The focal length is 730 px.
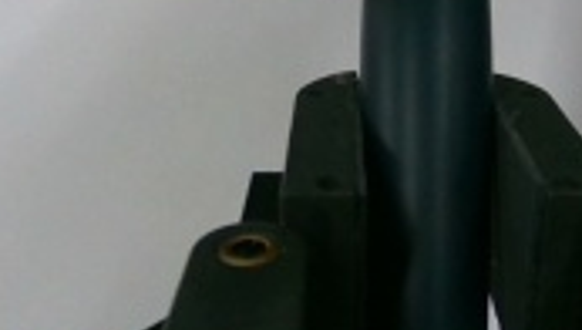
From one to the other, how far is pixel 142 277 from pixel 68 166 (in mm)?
58

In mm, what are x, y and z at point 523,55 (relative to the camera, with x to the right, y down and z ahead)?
(75, -35, 229)

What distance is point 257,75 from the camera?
253 mm

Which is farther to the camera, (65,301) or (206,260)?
(65,301)

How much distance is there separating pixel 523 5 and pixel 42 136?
0.17 meters

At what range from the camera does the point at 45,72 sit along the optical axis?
0.28 metres

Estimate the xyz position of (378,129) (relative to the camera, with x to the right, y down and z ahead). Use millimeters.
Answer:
(10, -4, 80)

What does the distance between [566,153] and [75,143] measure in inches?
8.09

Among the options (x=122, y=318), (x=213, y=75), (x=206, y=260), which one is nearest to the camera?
(x=206, y=260)

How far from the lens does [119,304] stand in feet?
0.67

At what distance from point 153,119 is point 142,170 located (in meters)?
0.02

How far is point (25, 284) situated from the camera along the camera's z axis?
0.710 ft

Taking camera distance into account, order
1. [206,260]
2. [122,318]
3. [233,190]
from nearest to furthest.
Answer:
[206,260] → [122,318] → [233,190]

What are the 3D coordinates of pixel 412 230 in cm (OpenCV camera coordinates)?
(1.3, 0.7, 7.7)

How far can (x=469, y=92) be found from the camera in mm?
78

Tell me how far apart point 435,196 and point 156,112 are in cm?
18.7

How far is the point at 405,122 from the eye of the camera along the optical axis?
78 mm

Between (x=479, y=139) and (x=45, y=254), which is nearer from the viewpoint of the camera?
(x=479, y=139)

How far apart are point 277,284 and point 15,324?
163mm

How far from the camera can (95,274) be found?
21.2 cm

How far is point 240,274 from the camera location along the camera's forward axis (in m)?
0.07

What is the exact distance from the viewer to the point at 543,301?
7.2cm

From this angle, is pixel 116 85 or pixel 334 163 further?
pixel 116 85
